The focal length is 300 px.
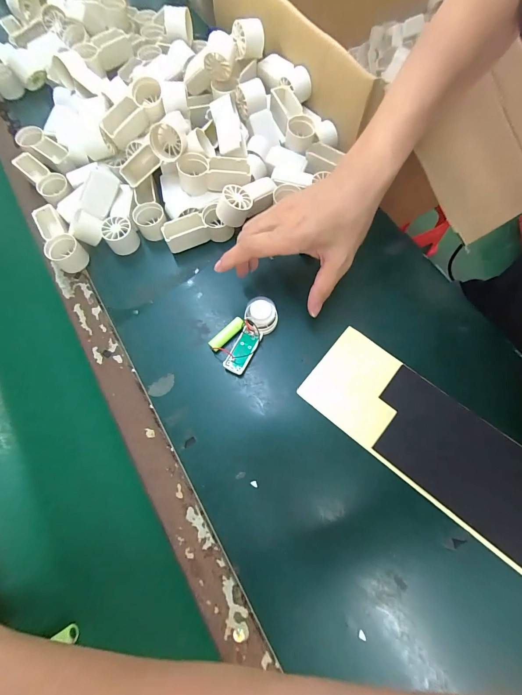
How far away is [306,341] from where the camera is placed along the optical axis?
356mm

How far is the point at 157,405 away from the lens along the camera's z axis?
34.0 centimetres

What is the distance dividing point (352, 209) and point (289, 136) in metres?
0.218

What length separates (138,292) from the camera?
0.390 meters

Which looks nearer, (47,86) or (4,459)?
(4,459)

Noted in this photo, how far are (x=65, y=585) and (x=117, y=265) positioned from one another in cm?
36.1

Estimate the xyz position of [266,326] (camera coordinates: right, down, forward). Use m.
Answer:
(0.007, -0.025, 0.347)

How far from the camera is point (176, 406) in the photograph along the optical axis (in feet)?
1.115

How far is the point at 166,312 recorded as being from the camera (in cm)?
38.0

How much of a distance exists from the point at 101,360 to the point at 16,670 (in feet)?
0.833

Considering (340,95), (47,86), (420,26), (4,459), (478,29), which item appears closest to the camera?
(478,29)

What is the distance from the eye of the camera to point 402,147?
10.43 inches

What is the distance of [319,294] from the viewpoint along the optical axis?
0.316 m

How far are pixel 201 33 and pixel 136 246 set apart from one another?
49.5 centimetres

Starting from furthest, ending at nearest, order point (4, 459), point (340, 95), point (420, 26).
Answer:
1. point (420, 26)
2. point (340, 95)
3. point (4, 459)

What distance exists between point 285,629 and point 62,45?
0.842 m

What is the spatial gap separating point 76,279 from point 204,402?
9.35 inches

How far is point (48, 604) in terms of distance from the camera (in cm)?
28.4

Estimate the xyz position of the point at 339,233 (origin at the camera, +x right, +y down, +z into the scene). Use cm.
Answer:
(7.5, -10.9, 28.4)

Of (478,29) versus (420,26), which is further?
(420,26)

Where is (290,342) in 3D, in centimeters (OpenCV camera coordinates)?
(3.5, -0.6, 35.5)

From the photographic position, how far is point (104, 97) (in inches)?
16.28
